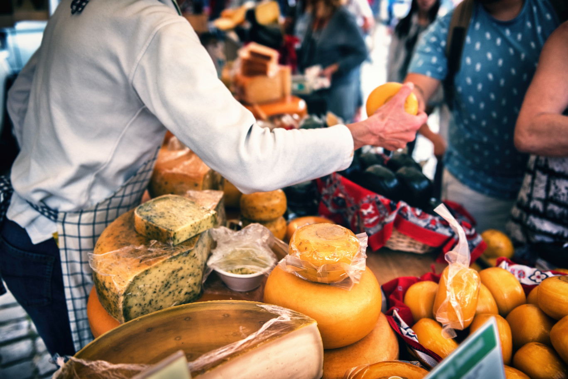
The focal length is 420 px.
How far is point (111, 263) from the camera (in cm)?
80.3
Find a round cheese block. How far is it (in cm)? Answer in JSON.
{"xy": [329, 304], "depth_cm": 75.6}
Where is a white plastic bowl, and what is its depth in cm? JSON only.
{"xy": [241, 280], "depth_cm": 90.5}
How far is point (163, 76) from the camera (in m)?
0.803
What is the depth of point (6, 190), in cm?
110.8
